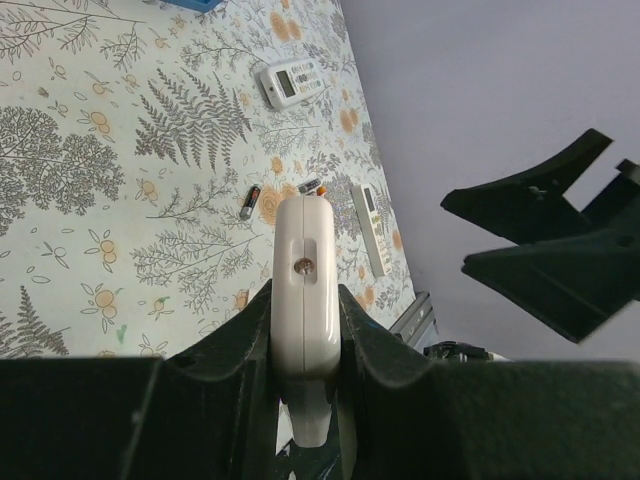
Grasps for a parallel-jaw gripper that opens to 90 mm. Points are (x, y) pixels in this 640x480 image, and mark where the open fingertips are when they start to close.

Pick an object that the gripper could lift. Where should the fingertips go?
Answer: [[278, 58], [300, 110]]

